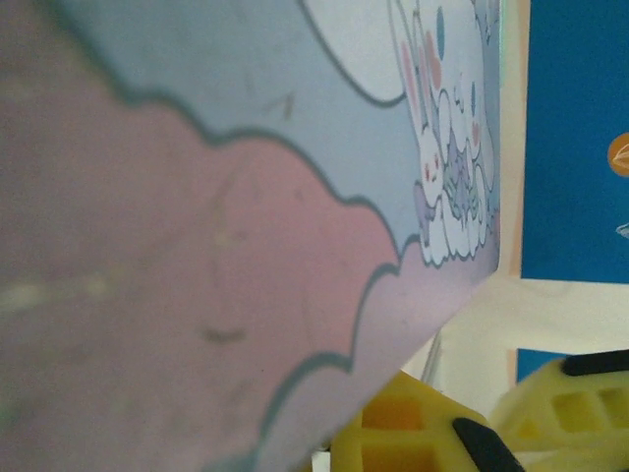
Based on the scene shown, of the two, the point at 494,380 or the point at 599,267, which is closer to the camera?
the point at 599,267

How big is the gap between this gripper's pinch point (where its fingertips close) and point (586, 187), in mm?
616

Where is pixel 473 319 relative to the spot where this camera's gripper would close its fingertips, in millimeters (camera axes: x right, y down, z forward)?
(274, 114, 579)

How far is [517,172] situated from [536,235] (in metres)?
0.10

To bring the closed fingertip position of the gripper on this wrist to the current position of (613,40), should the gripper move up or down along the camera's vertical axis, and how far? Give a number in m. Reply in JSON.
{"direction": "up", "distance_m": 0.289}

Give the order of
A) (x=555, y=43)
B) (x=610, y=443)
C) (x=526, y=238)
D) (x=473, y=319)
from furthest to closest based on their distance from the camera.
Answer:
(x=473, y=319), (x=526, y=238), (x=555, y=43), (x=610, y=443)

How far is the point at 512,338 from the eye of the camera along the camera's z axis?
0.65 meters

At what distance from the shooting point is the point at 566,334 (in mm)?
617

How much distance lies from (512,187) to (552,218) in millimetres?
76

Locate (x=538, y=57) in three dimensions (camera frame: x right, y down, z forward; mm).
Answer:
(316, -250, 542)

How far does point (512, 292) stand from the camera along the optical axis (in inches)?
25.00

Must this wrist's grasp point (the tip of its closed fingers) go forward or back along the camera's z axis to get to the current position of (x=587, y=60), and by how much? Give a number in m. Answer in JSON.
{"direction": "forward", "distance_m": 0.428}

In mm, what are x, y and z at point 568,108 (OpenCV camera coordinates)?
(359, -177, 543)

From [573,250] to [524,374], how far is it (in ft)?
0.76

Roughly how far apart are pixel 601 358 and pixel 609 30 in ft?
1.89

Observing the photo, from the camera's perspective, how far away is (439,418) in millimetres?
63

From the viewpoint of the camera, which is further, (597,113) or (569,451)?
(597,113)

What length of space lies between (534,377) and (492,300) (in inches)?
22.96

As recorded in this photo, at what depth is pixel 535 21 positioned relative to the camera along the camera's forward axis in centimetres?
53.3

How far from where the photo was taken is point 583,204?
22.21 inches

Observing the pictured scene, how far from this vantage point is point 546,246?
59.7 centimetres

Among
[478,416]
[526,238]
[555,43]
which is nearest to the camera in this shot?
[478,416]

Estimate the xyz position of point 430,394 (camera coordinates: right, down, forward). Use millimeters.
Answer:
(21, 30, 71)

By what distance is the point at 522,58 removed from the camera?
550 mm

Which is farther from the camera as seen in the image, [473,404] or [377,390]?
[473,404]

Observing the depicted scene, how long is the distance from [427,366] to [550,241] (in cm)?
27.3

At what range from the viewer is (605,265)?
1.873ft
